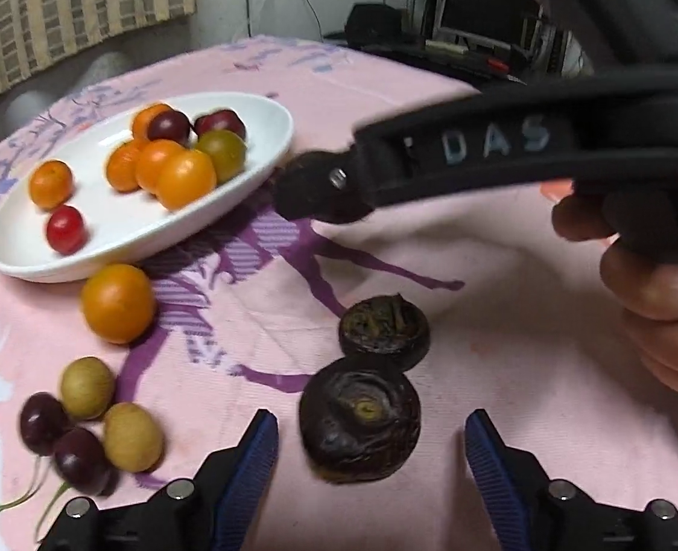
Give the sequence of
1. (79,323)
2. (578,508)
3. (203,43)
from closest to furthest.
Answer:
(578,508)
(79,323)
(203,43)

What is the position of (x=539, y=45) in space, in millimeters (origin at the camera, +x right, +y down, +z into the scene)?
(669, -845, 987)

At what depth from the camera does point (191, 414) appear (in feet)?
0.442

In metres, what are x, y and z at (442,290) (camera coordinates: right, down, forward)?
(0.052, 0.007, 0.181)

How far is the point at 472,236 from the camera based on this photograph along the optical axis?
20.9 centimetres

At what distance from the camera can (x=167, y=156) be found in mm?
217

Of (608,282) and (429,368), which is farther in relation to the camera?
(429,368)

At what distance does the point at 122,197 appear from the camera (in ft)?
0.795

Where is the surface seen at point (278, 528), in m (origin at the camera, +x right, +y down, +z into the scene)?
(-0.022, 0.083, 0.102)

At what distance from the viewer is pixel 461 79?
0.941m

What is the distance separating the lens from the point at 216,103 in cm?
32.2

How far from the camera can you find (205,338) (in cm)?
16.2

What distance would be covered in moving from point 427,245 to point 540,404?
0.350ft

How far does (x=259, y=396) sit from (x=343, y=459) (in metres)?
0.051

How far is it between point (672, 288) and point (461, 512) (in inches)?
3.96

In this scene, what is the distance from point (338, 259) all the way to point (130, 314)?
109mm

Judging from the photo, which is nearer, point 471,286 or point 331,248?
point 471,286

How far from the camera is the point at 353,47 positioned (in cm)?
118.9

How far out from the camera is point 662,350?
0.084 meters

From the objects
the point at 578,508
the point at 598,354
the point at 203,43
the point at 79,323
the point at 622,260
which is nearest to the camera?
the point at 578,508

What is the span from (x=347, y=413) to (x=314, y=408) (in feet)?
0.036

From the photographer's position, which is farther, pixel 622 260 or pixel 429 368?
pixel 429 368

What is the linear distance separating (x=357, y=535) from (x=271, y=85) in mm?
463
